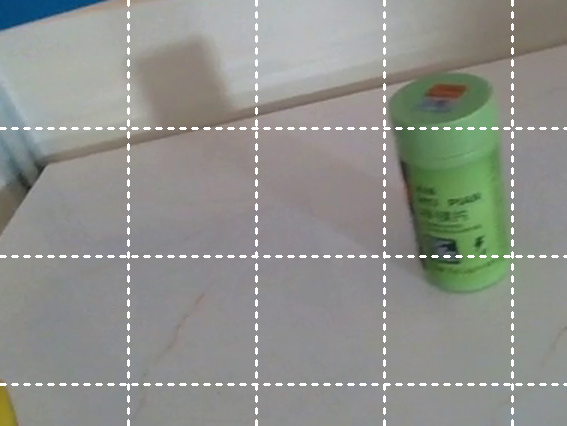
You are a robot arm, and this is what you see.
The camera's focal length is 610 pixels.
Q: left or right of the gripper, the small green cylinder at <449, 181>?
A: Right
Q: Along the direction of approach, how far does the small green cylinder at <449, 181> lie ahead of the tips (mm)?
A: About 188 millimetres
